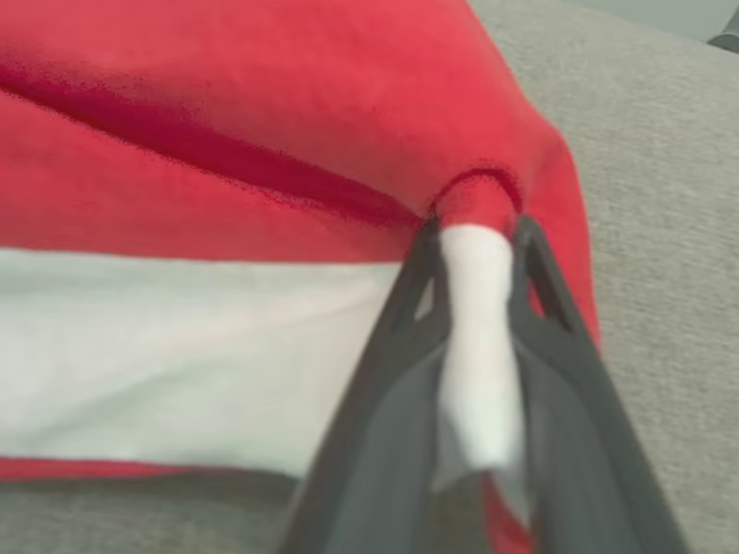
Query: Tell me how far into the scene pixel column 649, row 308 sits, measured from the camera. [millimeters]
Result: 161 millimeters
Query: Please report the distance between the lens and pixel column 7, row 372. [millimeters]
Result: 127 millimeters
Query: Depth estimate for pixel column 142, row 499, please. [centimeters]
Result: 12.2 centimeters
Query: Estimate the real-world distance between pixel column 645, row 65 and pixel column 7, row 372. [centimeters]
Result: 22.5 centimeters
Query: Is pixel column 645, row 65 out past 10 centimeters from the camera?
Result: Yes
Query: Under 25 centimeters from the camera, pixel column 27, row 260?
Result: Yes
